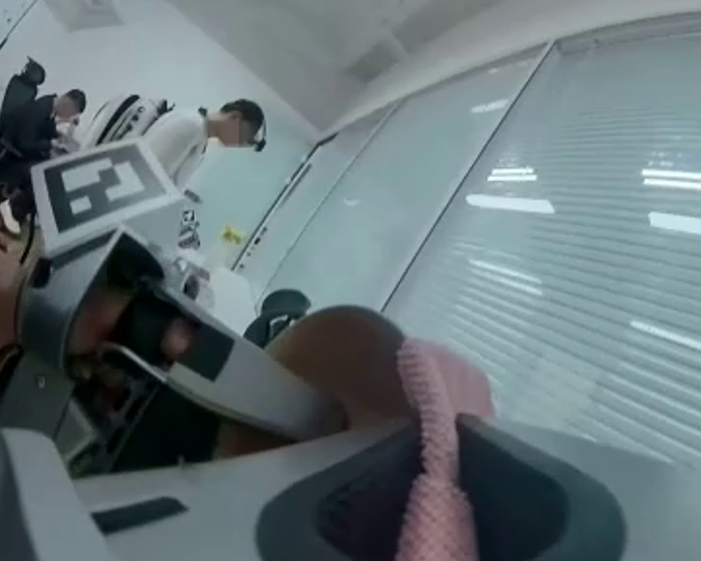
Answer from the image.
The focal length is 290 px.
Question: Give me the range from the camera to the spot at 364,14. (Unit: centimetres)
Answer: 233.5 cm.

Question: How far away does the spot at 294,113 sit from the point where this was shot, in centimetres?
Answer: 343.3 cm.

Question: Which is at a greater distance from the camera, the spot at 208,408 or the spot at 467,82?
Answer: The spot at 467,82.

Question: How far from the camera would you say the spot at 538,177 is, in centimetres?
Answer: 51.1 cm.

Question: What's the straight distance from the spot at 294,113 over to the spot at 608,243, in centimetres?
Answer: 384.3 cm.

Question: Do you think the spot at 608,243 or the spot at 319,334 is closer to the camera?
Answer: The spot at 319,334.

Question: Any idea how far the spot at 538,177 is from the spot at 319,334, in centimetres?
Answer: 60.2 cm.

